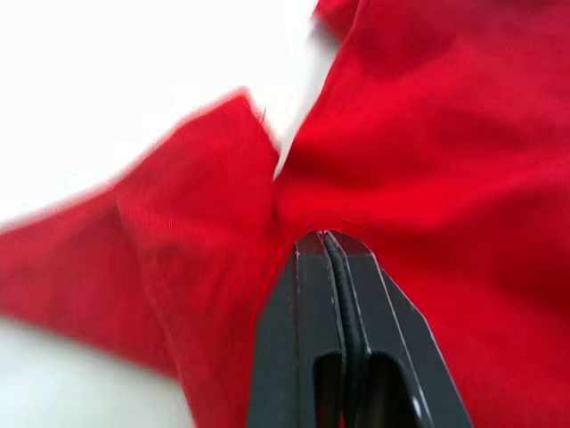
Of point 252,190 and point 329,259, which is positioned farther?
point 252,190

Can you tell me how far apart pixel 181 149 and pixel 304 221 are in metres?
0.047

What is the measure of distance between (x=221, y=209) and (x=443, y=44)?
0.385 ft

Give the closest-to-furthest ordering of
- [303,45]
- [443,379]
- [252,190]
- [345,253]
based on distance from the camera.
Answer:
[443,379], [345,253], [252,190], [303,45]

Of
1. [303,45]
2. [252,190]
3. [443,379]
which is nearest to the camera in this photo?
[443,379]

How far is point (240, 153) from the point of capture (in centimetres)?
11.8

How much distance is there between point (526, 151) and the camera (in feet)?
0.388

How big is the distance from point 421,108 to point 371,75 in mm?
29

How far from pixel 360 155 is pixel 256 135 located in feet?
0.120

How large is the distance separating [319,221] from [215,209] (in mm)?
32

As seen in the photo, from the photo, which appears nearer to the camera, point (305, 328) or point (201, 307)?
point (305, 328)

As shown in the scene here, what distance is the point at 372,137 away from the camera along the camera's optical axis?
121 mm

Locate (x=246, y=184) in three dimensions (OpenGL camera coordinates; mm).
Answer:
(-13, 9, -113)

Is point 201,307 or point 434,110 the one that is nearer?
point 201,307

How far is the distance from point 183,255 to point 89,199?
0.152ft

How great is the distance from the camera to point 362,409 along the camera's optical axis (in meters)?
0.060

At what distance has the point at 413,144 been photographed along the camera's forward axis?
12.1 cm

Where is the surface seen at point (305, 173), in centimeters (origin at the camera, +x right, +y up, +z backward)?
(0.7, 1.3, -11.9)

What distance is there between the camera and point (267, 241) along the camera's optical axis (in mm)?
105

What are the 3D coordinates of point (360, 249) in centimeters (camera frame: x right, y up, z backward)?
(1.6, -0.8, -7.5)

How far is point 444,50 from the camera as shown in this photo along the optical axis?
5.69 inches

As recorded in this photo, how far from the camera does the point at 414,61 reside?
0.144 m

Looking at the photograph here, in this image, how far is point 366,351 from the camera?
0.056 m
